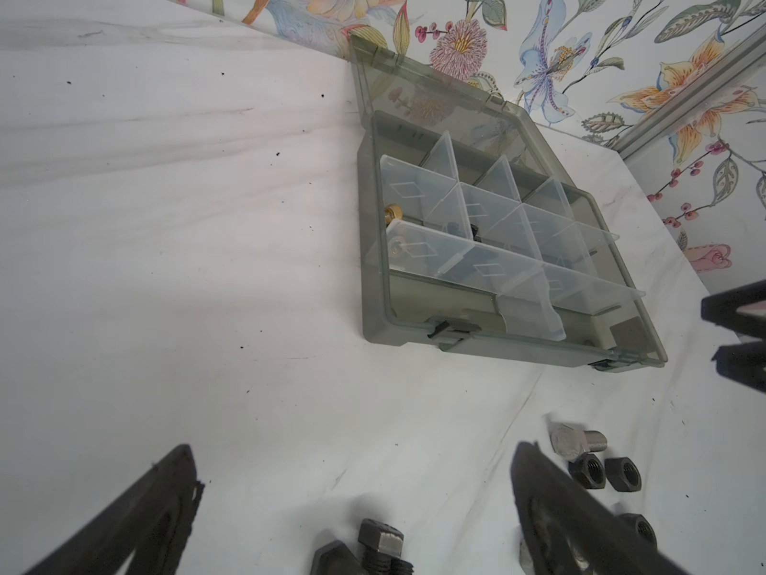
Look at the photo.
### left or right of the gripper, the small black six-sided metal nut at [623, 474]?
Going by the photo, right.

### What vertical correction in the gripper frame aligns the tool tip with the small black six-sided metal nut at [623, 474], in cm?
Move the gripper 15.8 centimetres down.

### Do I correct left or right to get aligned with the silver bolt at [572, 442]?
My answer: right.

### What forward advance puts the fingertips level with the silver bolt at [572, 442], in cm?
That'd be 10.7 centimetres.

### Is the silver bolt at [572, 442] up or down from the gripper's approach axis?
Go down.

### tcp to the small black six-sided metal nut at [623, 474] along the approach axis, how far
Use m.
0.101 metres in the pointing direction.

